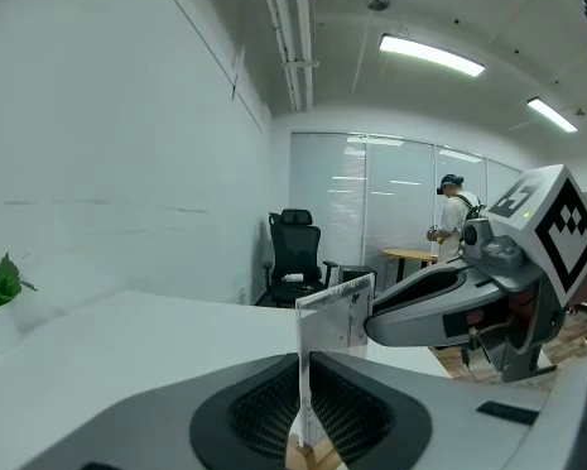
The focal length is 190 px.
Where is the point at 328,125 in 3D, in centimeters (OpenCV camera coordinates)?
(43.0, -138.2, 227.3)

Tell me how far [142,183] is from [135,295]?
408 millimetres

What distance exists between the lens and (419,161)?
2.174 m

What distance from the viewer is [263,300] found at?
206.5 centimetres

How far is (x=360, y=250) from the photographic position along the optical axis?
2340 mm

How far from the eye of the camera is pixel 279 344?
0.354m

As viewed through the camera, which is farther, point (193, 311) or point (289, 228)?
point (289, 228)

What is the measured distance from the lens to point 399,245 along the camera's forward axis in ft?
7.465

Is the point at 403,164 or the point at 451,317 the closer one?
the point at 451,317

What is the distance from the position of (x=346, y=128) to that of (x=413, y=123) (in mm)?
917

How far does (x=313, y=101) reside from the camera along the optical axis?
2.271 meters

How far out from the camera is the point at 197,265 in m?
0.989

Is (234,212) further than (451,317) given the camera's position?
Yes

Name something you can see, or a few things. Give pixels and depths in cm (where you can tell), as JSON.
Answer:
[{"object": "card", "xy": [335, 316], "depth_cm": 12.6}, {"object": "holder", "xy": [316, 461]}]

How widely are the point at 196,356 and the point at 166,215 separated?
679 mm

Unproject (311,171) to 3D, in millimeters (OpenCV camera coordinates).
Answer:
(214, -791, 2340)

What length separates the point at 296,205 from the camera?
2382 mm

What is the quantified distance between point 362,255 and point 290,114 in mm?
2028
